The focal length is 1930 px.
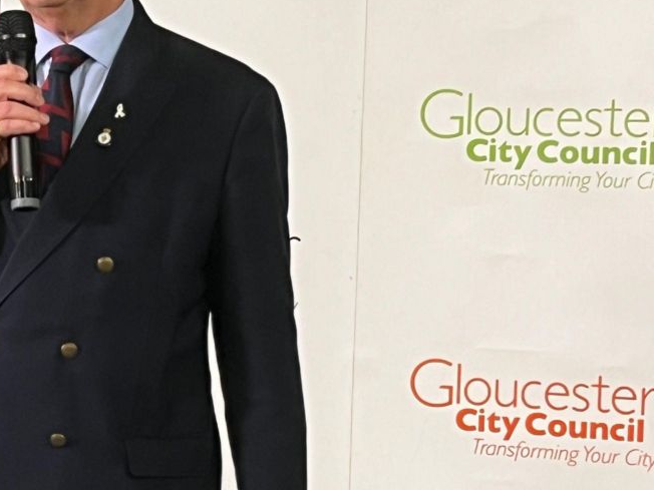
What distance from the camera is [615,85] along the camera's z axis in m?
3.20

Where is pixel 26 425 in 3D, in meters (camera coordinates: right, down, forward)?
(-0.33, 0.20, 2.11)

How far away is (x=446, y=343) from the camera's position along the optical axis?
10.7 feet

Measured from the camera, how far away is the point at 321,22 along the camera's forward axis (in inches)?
130

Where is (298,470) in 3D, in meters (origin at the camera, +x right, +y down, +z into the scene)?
(-0.03, 0.27, 2.26)

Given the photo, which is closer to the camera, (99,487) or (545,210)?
(99,487)

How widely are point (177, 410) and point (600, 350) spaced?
1.18 meters

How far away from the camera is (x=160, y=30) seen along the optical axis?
2.29 meters

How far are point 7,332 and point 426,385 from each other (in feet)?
4.15

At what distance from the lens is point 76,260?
7.04ft

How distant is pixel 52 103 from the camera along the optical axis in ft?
7.21

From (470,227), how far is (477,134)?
6.1 inches

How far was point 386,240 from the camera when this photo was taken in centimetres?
329

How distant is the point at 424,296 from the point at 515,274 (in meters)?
0.16

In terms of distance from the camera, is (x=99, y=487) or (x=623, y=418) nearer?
(x=99, y=487)

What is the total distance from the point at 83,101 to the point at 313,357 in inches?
45.9

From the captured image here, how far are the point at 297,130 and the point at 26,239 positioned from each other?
4.04ft

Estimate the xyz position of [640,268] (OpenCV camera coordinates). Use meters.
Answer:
(0.51, 0.04, 3.18)

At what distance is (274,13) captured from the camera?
331 cm

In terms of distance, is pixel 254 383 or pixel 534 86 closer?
pixel 254 383

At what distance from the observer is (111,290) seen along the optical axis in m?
2.16
